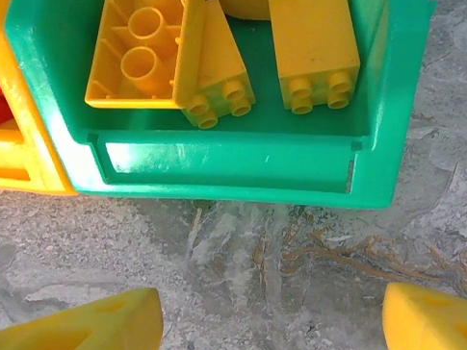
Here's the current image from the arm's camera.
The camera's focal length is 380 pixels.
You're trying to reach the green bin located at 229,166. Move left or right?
Left
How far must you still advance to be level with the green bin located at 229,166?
51 millimeters
